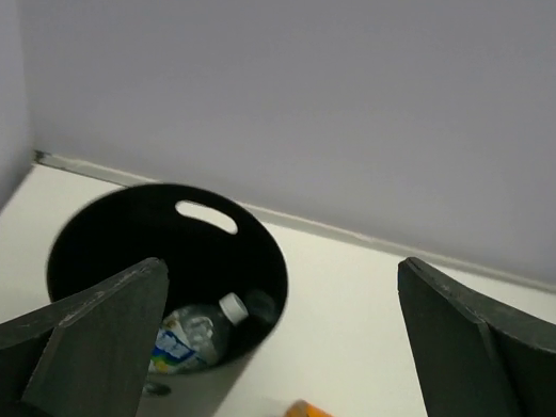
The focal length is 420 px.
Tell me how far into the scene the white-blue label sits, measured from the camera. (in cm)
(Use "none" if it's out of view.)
Roughly 41.9 centimetres from the viewpoint.
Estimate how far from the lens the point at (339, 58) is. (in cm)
Looks like 61.1 centimetres.
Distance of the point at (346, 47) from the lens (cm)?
I'd say 60.0 centimetres.
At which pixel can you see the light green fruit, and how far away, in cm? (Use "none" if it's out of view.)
none
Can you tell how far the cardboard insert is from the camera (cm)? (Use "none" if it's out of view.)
none
